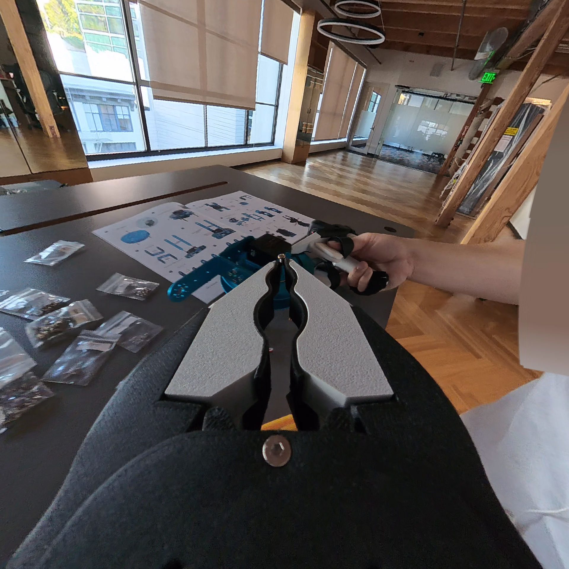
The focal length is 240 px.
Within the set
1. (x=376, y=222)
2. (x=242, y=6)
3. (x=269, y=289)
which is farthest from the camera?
(x=242, y=6)

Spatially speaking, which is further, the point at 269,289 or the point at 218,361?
the point at 269,289

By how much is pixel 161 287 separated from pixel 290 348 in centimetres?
20.7

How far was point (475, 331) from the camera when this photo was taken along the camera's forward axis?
82.96 inches

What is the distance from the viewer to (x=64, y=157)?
231.2 cm

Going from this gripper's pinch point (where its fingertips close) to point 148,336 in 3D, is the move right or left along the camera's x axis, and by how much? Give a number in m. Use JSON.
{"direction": "left", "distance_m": 0.159}

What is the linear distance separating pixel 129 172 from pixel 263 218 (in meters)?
3.608

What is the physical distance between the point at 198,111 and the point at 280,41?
7.820ft

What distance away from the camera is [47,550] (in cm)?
4.1

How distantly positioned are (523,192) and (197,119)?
4579 millimetres

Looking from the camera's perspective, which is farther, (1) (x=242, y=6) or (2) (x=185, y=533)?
(1) (x=242, y=6)

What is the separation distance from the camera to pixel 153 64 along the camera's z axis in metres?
3.047

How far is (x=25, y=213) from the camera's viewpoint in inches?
17.48

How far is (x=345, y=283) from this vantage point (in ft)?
1.271

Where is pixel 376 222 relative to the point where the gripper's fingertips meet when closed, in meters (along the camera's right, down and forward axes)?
(0.272, -0.168, 0.553)

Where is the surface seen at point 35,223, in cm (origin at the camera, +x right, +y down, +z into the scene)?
(-44.2, -10.9, 42.4)

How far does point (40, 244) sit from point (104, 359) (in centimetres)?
27.7

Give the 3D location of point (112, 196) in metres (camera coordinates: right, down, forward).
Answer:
(-0.405, -0.208, 0.562)

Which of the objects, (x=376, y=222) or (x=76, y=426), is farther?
(x=376, y=222)

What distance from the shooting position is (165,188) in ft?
2.139

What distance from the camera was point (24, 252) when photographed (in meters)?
0.359

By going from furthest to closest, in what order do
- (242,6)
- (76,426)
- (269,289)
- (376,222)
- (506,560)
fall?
(242,6) → (376,222) → (76,426) → (269,289) → (506,560)

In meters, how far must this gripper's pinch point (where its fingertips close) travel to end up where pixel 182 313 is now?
0.217

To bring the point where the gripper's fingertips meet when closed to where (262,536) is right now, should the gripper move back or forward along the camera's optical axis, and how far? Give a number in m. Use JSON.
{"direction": "back", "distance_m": 0.113}

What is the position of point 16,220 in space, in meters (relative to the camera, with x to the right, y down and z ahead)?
(-0.474, -0.113, 0.422)

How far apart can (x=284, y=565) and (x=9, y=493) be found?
249 mm

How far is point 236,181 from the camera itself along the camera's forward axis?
2.651 feet
